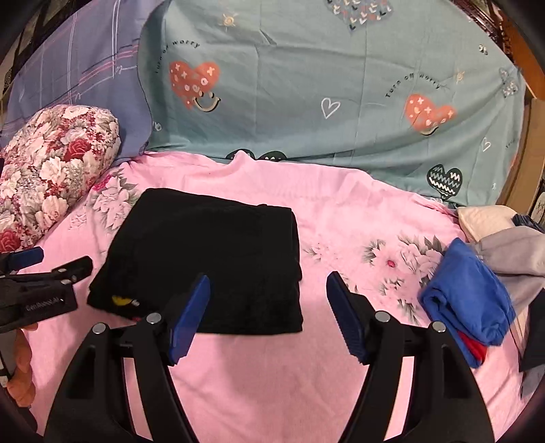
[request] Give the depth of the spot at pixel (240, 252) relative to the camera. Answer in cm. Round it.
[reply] 26 centimeters
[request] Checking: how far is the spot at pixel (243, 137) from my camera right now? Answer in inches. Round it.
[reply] 19 inches
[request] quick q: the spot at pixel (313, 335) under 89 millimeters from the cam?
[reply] No
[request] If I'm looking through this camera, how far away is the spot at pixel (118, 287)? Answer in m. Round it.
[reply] 0.20 meters
